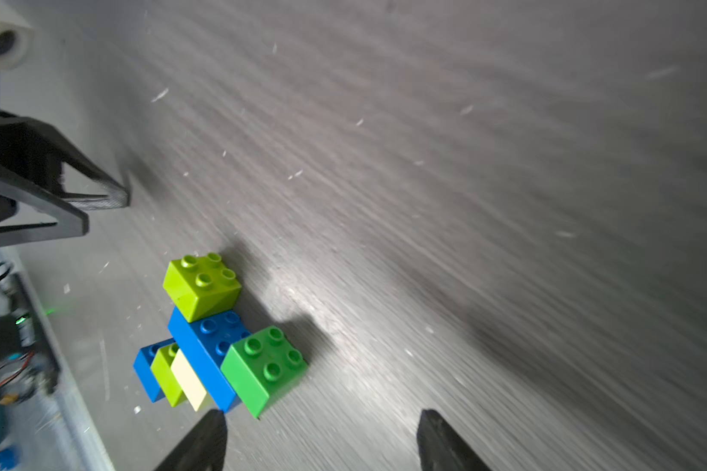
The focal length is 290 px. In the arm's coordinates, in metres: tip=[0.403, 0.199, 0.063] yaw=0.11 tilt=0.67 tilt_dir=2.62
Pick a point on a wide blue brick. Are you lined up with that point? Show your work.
Wide blue brick: pixel (204, 338)
Where the gripper would land if lowered straight down: (389, 364)
Offset right in the image ≈ -0.104 m
Offset up in the image ≈ 0.000 m
Image right, in the arm's axes = (cos(yaw), sin(yaw)) = (cos(0.11), sin(0.11)) = (0.994, 0.110)
Image up, in the arm's axes = (-sin(yaw), cos(yaw)) = (-0.110, 0.994)
Move = offset right × image right + offset up × image up = -0.104 × (0.994, 0.110) + 0.000 × (-0.110, 0.994) = (-0.103, -0.011) m
Goal = tip + move = (0.403, 0.199) + (-0.103, -0.011) = (0.300, 0.188) m
Length of the move = √((-0.103)² + (-0.011)²) = 0.104 m
Lined up (within 0.02 m)? 0.104 ≥ 0.02, so no
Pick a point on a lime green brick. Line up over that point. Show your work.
Lime green brick: pixel (202, 284)
Where the gripper would land if lowered straight down: (389, 364)
Offset right in the image ≈ -0.103 m
Offset up in the image ≈ 0.030 m
Image right, in the arm's axes = (cos(yaw), sin(yaw)) = (cos(0.11), sin(0.11)) = (0.994, 0.110)
Image up, in the arm's axes = (-sin(yaw), cos(yaw)) = (-0.110, 0.994)
Move = offset right × image right + offset up × image up = -0.103 × (0.994, 0.110) + 0.030 × (-0.110, 0.994) = (-0.106, 0.018) m
Goal = tip + move = (0.403, 0.199) + (-0.106, 0.018) = (0.297, 0.217) m
Length of the move = √((-0.106)² + 0.018²) = 0.108 m
Already lined up (within 0.02 m)? 0.108 ≥ 0.02, so no
